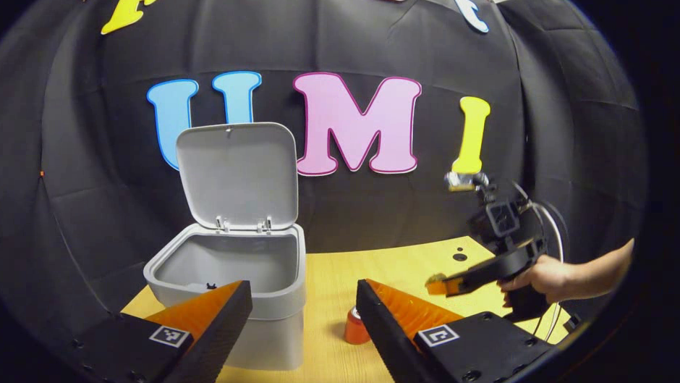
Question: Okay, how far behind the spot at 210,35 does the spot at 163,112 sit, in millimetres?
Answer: 63mm

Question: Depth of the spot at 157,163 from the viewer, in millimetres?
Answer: 536mm

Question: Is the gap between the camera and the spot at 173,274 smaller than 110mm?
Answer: No

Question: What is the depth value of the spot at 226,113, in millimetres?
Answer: 521mm

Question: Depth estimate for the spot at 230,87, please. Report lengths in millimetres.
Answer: 493mm

